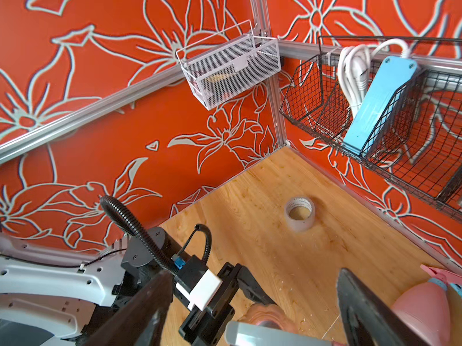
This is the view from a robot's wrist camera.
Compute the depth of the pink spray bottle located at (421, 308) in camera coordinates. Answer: Around 0.353 m.
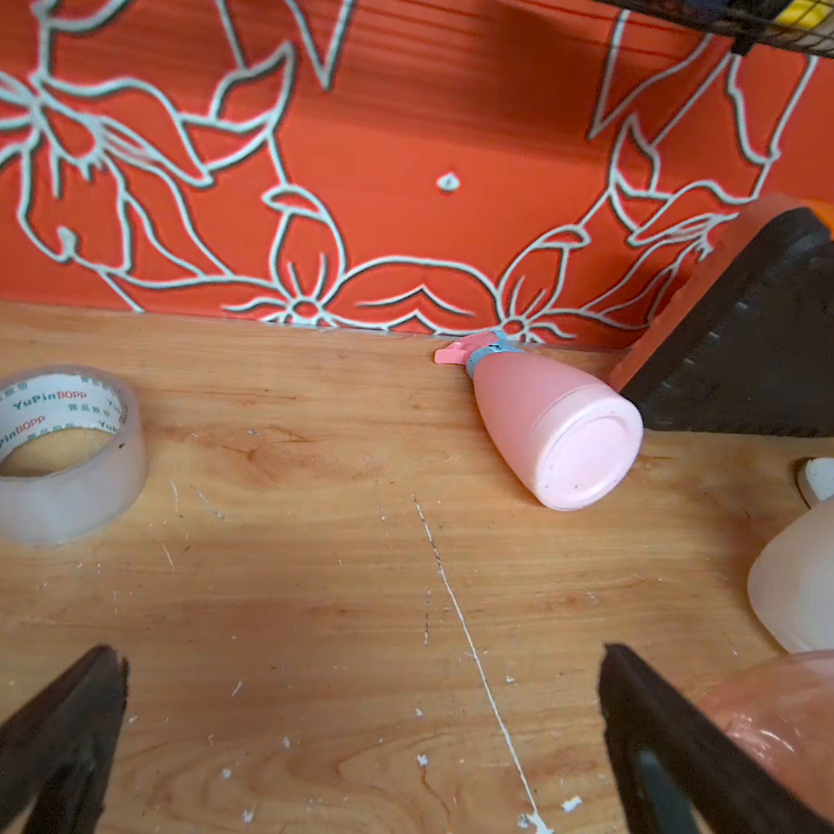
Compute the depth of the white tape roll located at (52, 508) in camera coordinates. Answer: Around 0.243 m.
